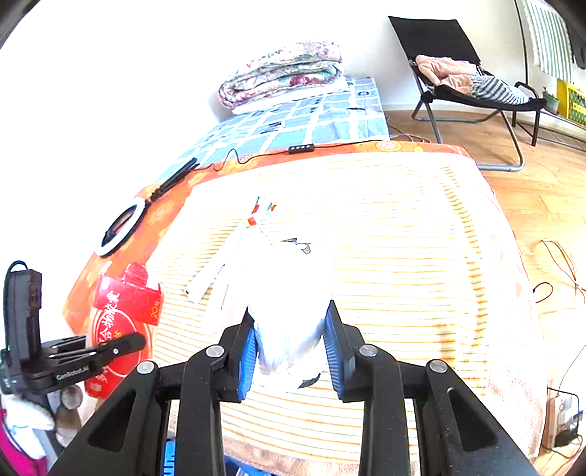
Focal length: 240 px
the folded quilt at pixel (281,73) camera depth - 104.1 centimetres
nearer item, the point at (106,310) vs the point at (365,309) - the point at (106,310)
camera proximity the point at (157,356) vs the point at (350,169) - the point at (157,356)
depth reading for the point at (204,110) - 121.8 centimetres
